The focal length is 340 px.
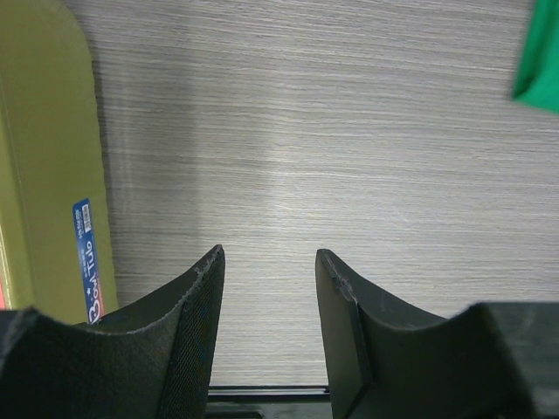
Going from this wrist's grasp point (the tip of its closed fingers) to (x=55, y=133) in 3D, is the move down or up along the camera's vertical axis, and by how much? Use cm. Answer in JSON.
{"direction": "up", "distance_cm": 6.1}

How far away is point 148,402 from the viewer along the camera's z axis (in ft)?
0.20

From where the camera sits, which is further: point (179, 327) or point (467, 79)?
point (467, 79)

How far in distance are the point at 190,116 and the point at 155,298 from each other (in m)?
0.23

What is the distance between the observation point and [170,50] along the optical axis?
279mm

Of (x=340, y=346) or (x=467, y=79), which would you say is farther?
(x=467, y=79)

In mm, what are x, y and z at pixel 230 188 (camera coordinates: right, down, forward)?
(-45, -21, 308)

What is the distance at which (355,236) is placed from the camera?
331 mm

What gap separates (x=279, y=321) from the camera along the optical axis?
34.1 centimetres

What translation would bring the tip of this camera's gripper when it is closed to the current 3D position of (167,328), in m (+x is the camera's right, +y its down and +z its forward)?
(-0.019, 0.005, -0.083)

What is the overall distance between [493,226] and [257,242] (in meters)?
0.24

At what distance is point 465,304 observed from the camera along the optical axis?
0.36 meters

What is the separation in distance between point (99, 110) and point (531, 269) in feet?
1.47

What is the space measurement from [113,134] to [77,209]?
0.10 meters

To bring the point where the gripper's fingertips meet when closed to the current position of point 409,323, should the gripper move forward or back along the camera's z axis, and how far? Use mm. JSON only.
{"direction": "back", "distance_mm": 82}

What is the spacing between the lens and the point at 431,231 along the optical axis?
0.34 m

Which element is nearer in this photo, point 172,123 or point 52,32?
point 52,32

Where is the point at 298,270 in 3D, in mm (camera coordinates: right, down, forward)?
(17, 57, 332)

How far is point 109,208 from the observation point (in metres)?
0.30

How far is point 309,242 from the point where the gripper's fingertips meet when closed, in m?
0.18

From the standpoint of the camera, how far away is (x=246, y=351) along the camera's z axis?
0.34 metres

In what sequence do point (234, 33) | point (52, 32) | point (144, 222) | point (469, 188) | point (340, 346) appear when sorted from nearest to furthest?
1. point (340, 346)
2. point (52, 32)
3. point (234, 33)
4. point (144, 222)
5. point (469, 188)

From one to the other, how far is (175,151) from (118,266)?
0.12 metres

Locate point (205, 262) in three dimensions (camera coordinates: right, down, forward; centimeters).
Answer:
(-2.7, 1.8, 12.3)

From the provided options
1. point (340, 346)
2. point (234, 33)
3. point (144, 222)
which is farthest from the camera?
point (144, 222)

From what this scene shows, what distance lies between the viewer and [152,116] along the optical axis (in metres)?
0.29

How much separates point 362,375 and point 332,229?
25.9 centimetres
